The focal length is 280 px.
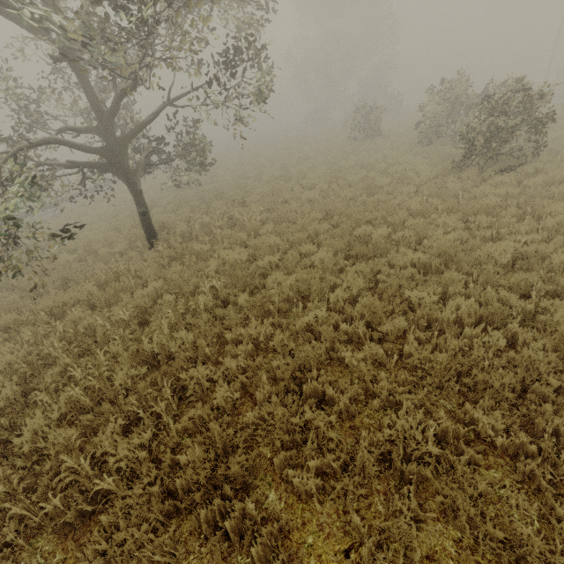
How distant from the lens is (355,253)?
24.5 feet

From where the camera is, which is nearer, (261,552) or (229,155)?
(261,552)

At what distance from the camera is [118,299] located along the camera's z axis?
7.39 meters

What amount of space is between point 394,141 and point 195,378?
67.4 feet

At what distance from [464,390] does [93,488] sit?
16.1 feet

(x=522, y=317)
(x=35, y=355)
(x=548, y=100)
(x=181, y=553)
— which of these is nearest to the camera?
(x=181, y=553)

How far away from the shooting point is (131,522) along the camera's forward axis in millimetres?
3121

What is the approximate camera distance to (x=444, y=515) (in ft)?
8.86

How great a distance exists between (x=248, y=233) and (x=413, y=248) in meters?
5.57

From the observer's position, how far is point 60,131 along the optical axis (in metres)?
10.0

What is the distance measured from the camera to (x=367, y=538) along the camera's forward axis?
2688mm

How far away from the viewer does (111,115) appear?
8.94 meters

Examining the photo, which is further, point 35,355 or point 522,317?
point 35,355

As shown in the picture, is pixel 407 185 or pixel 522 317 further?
pixel 407 185

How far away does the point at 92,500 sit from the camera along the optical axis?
3.52m

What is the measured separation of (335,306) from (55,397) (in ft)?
17.4

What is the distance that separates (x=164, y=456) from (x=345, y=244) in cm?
596

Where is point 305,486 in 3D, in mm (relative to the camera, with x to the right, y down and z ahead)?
(260, 2272, 3141)

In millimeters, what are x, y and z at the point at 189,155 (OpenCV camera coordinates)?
(-4219, -5739, 12797)

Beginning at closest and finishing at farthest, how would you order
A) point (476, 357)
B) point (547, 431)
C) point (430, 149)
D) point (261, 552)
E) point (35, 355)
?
point (261, 552) < point (547, 431) < point (476, 357) < point (35, 355) < point (430, 149)

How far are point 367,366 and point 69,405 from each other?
494 centimetres

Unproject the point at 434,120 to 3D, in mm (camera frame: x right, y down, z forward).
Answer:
(8662, -9162, 15977)

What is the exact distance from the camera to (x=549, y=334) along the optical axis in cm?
404
